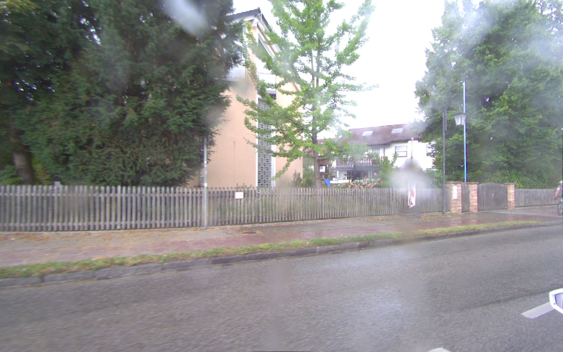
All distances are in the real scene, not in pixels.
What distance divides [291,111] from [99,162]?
571cm

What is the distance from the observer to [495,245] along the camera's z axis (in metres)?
6.65

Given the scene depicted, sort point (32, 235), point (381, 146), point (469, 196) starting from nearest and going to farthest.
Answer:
point (32, 235) → point (469, 196) → point (381, 146)

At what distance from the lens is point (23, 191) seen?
20.9ft

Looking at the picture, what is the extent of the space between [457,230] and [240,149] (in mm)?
11122

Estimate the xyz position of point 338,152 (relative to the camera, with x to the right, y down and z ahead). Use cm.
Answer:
(197, -89, 1040)

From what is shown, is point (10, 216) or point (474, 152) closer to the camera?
point (10, 216)

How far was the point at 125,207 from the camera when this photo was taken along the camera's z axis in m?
6.84

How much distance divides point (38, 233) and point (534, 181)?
2502 centimetres

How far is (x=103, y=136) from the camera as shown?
6.65m

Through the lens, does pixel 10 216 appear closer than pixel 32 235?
No

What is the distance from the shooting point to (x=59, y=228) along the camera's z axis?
653cm

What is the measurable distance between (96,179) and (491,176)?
61.4 ft

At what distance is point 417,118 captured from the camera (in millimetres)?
19822

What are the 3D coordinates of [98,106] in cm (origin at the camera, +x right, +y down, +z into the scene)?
(-402, -150, 628)

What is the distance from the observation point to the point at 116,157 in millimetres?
6913

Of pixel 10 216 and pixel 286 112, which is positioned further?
pixel 286 112

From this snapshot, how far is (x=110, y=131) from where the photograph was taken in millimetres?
6745

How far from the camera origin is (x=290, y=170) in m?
19.8

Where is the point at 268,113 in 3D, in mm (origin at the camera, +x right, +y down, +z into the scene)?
(-474, -1977, 9151)

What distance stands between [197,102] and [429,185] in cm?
887

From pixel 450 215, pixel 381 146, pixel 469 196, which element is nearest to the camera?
pixel 450 215

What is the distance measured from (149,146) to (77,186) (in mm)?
1747
